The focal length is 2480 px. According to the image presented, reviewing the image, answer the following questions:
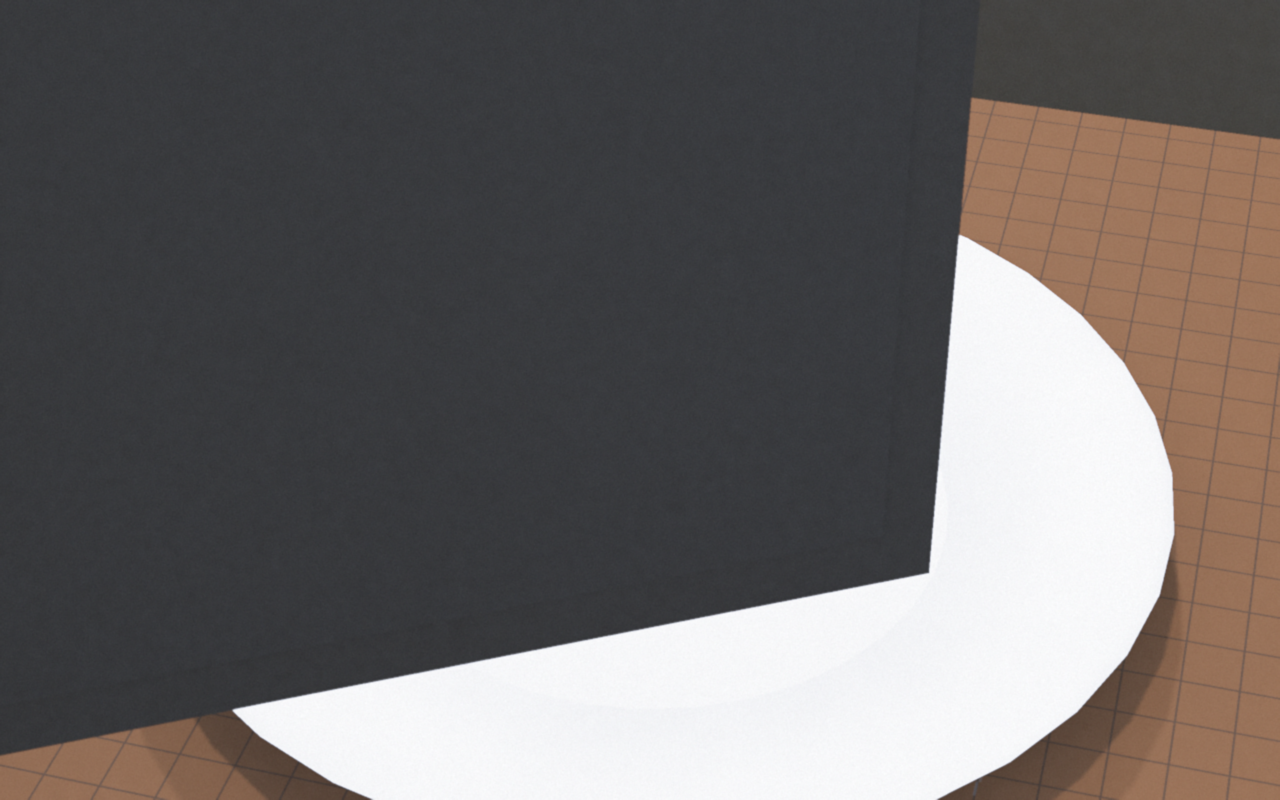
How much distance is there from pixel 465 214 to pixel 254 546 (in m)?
0.063

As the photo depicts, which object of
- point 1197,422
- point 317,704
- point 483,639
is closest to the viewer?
point 483,639

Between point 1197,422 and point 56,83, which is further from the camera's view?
point 1197,422

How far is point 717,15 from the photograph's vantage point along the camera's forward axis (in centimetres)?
33.1

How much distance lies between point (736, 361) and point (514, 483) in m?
0.038

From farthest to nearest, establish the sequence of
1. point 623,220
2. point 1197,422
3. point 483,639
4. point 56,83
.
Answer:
point 1197,422
point 483,639
point 623,220
point 56,83

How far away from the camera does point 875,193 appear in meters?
0.357

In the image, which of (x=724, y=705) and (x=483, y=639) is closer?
(x=483, y=639)

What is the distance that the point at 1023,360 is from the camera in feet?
2.177

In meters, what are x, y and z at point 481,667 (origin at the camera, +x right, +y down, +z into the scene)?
(-0.038, 0.063, 0.589)

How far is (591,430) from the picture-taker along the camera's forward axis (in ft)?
1.215

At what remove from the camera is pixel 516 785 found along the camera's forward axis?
547mm

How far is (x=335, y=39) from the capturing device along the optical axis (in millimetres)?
318

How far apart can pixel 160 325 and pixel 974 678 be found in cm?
28.5

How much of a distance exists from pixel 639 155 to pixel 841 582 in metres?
0.096

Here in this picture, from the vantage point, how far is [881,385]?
38.0 centimetres

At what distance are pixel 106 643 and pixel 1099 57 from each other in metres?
0.758

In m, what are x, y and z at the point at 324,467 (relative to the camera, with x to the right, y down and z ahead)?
(-0.046, 0.010, 0.361)

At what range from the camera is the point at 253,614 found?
37.5 centimetres

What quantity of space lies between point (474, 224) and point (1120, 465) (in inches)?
12.68

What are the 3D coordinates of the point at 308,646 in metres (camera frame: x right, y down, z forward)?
(-0.051, 0.038, 0.383)

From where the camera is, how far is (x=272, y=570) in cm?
37.1

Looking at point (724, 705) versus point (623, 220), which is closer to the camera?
point (623, 220)
